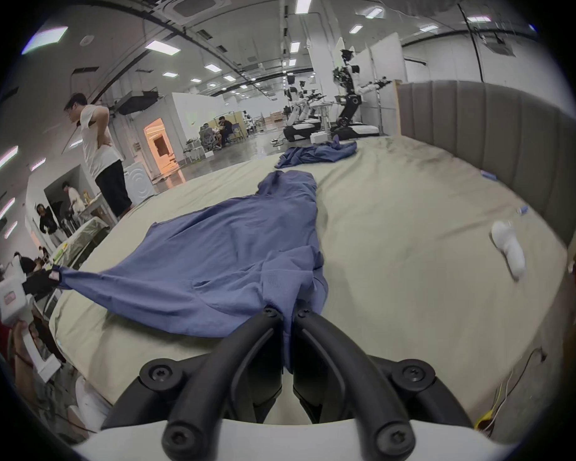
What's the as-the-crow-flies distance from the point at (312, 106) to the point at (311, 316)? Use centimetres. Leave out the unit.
390.3
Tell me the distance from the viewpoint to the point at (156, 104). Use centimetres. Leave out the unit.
445.7
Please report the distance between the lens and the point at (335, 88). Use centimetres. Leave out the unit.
425.5
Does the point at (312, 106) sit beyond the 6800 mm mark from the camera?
Nope.
